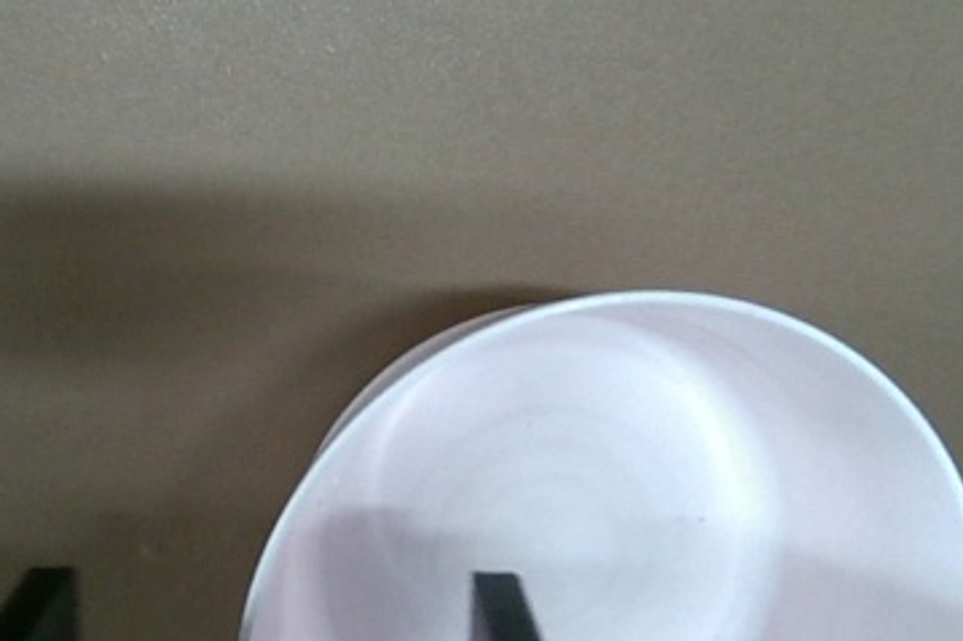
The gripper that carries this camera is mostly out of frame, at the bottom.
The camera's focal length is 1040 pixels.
Which side would I find the bowl at 680,508 on relative to my fingers, left or right?
Answer: right
